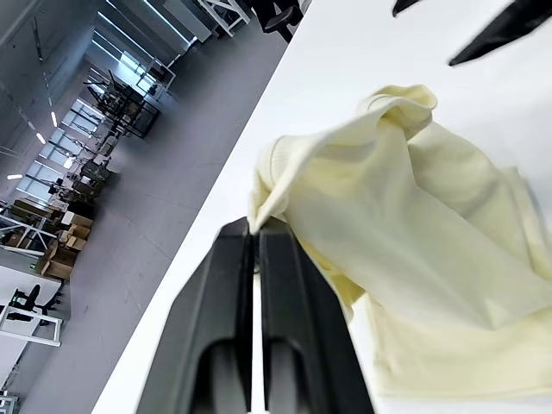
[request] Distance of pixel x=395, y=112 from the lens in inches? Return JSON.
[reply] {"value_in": 5.7}
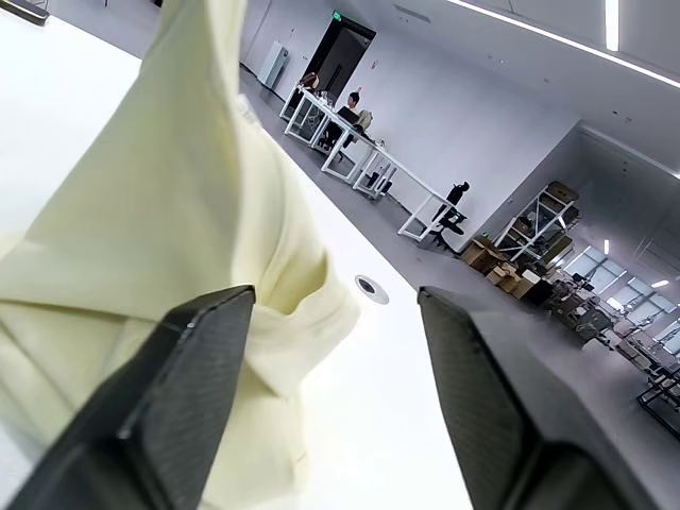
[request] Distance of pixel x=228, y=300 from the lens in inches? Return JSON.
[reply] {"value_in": 3.3}
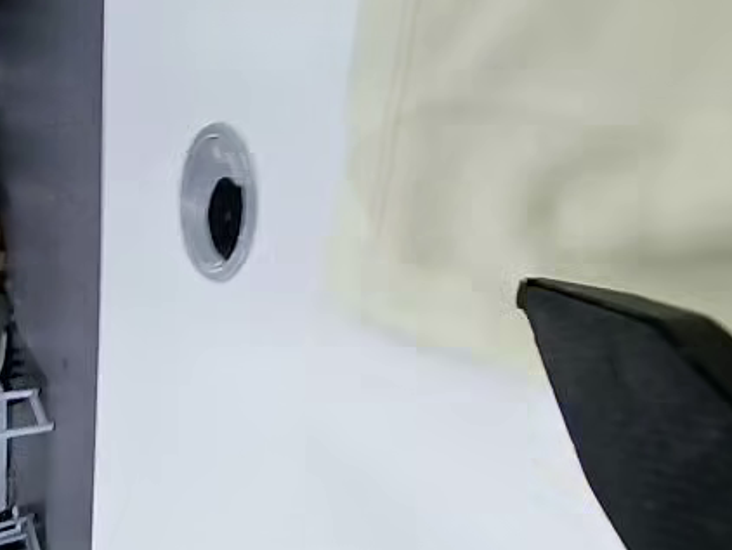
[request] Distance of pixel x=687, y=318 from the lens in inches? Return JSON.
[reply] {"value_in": 2.7}
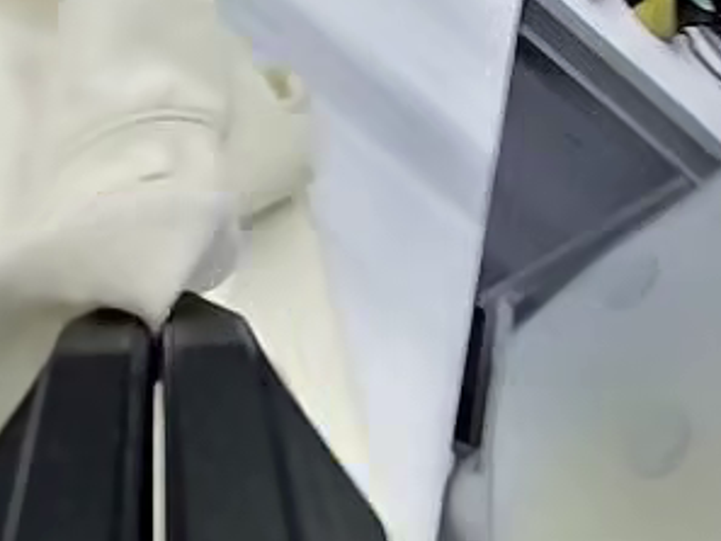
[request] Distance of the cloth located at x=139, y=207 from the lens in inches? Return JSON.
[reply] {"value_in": 3.6}
